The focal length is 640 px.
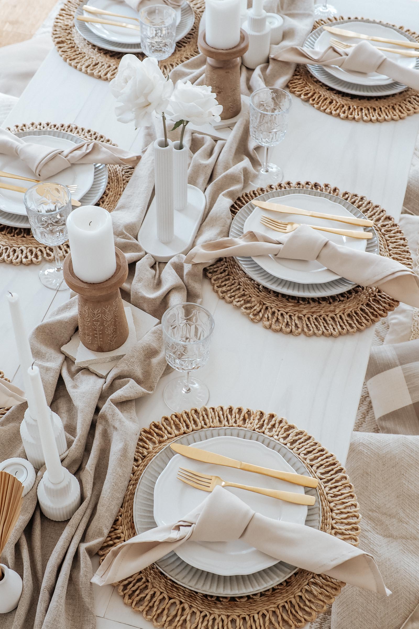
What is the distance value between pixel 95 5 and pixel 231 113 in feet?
1.75

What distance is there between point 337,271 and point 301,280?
2.5 inches

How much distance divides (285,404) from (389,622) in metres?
0.44

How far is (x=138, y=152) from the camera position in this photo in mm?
1376

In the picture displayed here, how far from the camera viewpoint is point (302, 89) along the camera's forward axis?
59.9 inches

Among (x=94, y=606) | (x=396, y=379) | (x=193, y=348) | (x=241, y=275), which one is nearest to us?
(x=94, y=606)

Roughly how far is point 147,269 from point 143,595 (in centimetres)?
55

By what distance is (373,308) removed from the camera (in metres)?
1.10

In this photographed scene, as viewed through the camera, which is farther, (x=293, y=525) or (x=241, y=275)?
(x=241, y=275)

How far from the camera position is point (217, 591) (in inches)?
30.0

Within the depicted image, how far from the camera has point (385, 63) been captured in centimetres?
147

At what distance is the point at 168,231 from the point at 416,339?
0.72 metres

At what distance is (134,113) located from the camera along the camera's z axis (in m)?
0.97

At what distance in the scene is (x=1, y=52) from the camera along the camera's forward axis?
209 centimetres

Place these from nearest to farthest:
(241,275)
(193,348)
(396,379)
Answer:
(193,348) < (241,275) < (396,379)

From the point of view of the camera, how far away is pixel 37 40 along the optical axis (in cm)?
218

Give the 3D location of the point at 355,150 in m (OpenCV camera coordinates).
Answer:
(0.32, -0.36, 1.41)

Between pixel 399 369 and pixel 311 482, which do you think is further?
pixel 399 369

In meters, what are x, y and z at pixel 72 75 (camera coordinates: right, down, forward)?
(-0.33, -0.58, 1.54)

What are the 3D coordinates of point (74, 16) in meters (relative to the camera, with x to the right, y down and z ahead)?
(-0.35, -0.76, 1.63)

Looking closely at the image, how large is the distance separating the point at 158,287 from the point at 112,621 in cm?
55

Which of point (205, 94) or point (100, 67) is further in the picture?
point (100, 67)

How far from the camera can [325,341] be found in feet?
3.51
